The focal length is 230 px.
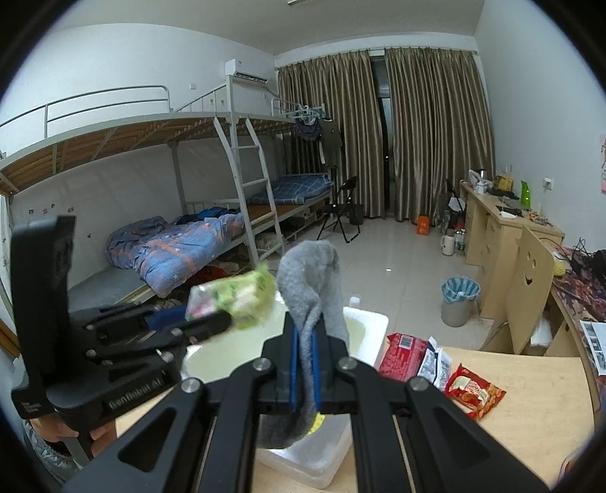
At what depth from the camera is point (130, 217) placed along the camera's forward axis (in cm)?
179.1

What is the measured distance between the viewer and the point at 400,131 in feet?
8.849

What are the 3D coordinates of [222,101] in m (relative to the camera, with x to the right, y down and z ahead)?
(-1.068, -2.074, 2.430)

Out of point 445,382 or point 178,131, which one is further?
point 178,131

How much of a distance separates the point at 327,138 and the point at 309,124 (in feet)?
2.044

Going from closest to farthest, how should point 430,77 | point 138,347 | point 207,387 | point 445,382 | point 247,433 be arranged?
point 247,433 → point 207,387 → point 138,347 → point 445,382 → point 430,77

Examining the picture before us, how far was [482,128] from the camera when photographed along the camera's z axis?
205.8 cm

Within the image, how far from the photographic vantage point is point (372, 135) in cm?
293.9

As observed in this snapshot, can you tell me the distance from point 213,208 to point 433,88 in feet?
10.557

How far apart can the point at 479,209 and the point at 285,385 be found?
2.323 m

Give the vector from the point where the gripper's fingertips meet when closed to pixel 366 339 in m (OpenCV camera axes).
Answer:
(0.060, 0.041, 0.078)

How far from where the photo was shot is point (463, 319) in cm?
124.7

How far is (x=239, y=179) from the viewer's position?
158.3cm

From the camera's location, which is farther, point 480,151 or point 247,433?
point 480,151

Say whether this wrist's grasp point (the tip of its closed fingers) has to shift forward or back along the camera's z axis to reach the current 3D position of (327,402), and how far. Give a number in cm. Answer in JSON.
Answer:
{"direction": "back", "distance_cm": 6.5}

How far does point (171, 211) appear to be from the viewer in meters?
2.200

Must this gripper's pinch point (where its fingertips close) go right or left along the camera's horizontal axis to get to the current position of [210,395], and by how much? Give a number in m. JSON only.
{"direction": "left", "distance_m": 0.032}

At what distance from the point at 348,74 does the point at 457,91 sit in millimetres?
1621

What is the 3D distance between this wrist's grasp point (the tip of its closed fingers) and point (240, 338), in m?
0.160

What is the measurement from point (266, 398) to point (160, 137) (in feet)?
7.562

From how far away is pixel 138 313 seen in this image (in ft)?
0.489

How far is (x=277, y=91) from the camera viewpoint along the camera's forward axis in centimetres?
327.0

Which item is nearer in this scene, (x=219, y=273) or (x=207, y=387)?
(x=207, y=387)

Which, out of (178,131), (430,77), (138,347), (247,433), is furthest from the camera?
(430,77)

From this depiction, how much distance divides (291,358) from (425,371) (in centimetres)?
30.5

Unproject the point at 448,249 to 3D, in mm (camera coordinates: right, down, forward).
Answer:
(1567, -97, 2161)

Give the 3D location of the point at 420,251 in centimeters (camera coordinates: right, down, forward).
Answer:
(129.3, -7.0, 234.2)
